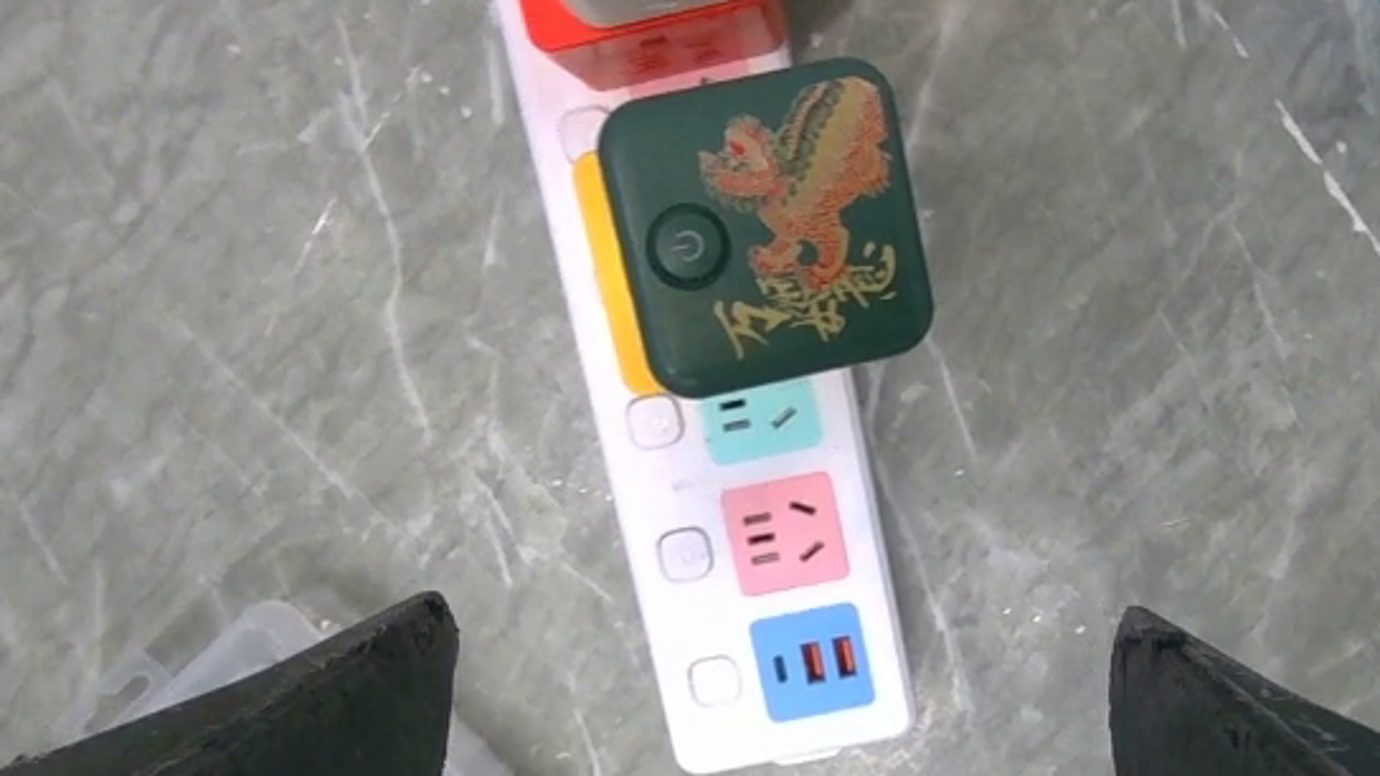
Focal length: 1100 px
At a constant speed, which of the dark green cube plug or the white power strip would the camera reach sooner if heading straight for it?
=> the dark green cube plug
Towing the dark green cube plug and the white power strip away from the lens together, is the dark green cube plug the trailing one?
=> yes
